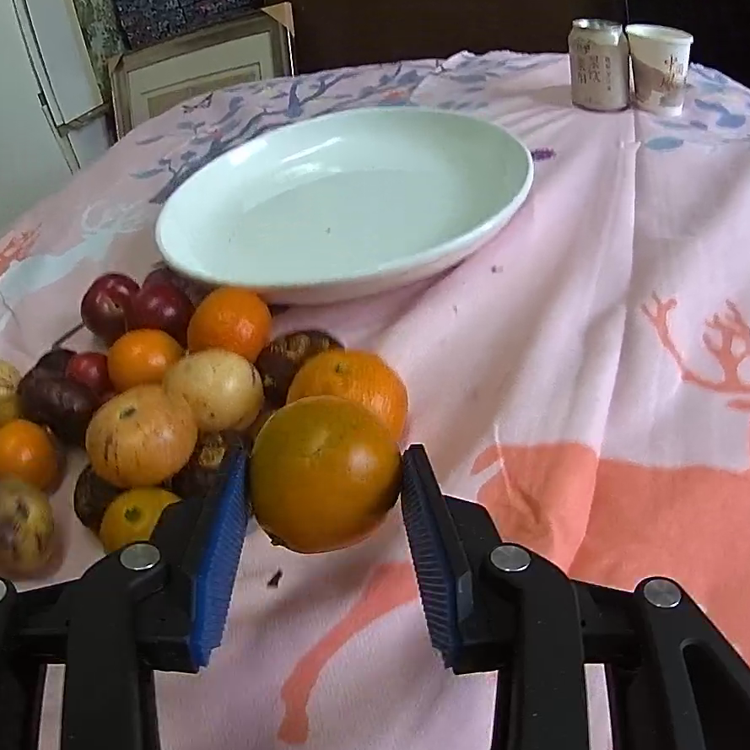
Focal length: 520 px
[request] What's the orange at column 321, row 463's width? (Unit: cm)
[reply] Approximately 3.3 centimeters
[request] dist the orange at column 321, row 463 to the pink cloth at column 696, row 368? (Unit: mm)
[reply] Approximately 180 millimeters
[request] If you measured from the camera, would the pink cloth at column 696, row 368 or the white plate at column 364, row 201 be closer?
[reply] The pink cloth
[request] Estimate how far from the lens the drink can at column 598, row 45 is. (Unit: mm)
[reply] Approximately 401 millimeters
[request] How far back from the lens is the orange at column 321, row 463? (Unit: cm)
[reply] Approximately 10.5 centimeters
